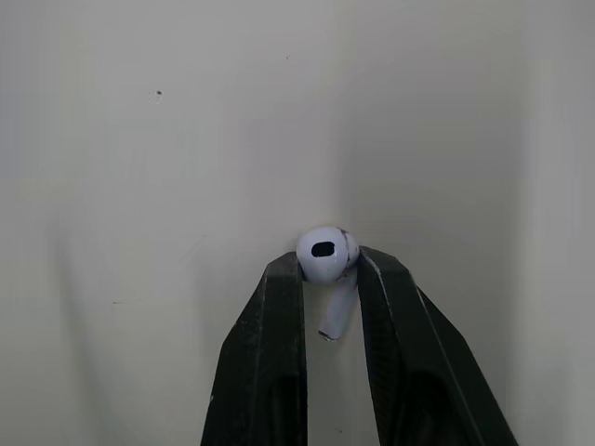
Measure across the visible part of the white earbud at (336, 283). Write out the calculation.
True size ≈ 2.7 cm
Endpoints: (320, 228), (348, 321)
Apparent size = √((348 − 320)² + (321 − 228)²) = 97 px
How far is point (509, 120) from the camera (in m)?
0.095
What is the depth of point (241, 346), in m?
0.066
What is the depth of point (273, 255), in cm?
10.1
